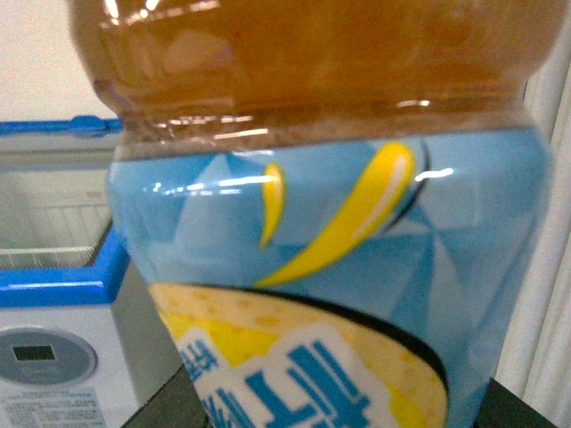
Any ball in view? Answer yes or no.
no
Give a pixel on the drink, and its distance along the optical axis in cm.
321,231, 15.5 cm
